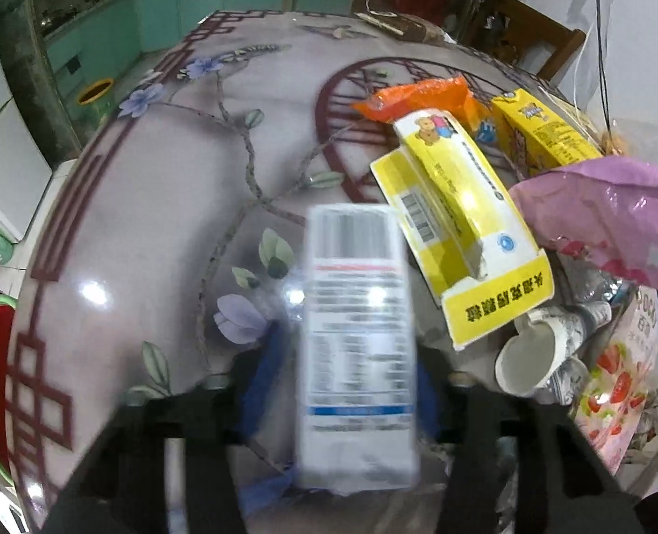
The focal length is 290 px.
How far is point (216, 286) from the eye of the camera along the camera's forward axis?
15.2 centimetres

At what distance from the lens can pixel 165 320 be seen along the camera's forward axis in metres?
0.139

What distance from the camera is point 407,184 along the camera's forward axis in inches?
7.24

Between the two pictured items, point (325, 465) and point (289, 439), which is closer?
point (325, 465)

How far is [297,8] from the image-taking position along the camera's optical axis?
721 mm

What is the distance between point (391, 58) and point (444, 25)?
2.813ft

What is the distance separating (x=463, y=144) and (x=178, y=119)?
23.8 cm

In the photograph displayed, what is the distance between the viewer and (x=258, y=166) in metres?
0.194

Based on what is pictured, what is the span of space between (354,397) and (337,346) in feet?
0.062

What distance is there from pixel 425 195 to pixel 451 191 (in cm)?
2.7

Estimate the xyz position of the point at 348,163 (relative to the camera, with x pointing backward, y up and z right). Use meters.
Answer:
(-0.206, 0.077, 0.014)

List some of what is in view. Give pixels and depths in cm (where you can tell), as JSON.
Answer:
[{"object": "orange bag", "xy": [422, 95], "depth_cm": 17.8}, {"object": "patterned round table", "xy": [155, 193], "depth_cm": 17.4}, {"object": "yellow carton", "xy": [544, 137], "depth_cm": 13.8}, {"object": "strawberry packet", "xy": [618, 389]}, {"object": "long yellow box", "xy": [460, 221], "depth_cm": 14.5}, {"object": "white carton", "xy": [357, 333], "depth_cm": 9.7}]

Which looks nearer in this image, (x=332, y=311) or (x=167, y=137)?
(x=332, y=311)

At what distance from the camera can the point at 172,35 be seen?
1591 millimetres

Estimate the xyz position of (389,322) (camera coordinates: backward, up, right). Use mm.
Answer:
(-98, -20, 21)

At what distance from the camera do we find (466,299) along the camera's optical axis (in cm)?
12.3

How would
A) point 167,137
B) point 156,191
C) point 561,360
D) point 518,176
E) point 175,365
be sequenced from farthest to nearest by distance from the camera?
1. point 518,176
2. point 167,137
3. point 156,191
4. point 175,365
5. point 561,360

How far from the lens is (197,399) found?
70mm
